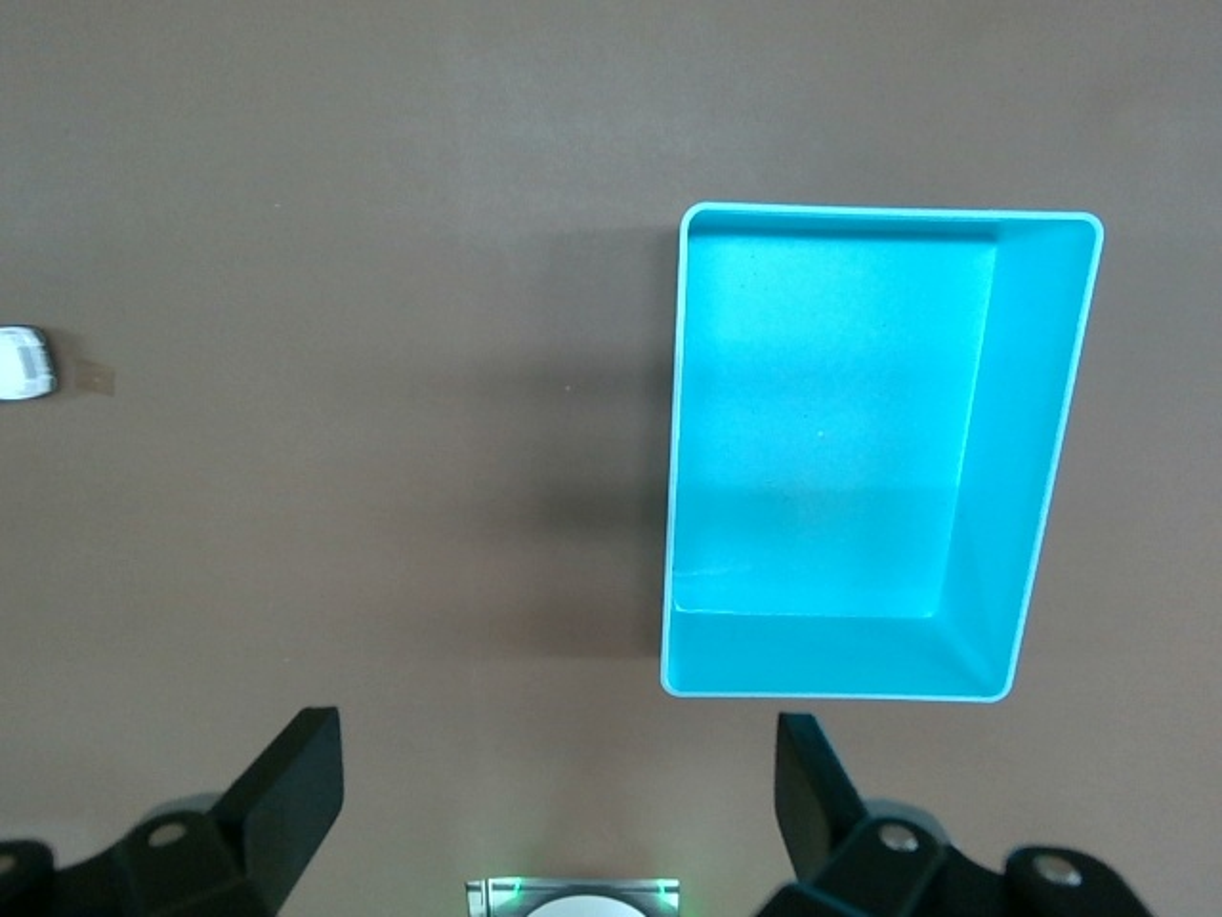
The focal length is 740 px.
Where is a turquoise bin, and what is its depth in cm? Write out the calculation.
Position in the image: (875, 362)
Opposite edges: (672, 444), (1056, 461)
Apparent span = sqrt((1056 - 672)^2 + (461 - 444)^2) = 384 px
True span: about 25.3 cm
Depth = focal length * true span / apparent span = 740 * 25.3 / 384 = 48.8 cm
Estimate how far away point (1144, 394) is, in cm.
54.3
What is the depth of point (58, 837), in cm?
67.2
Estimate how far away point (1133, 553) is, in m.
0.581
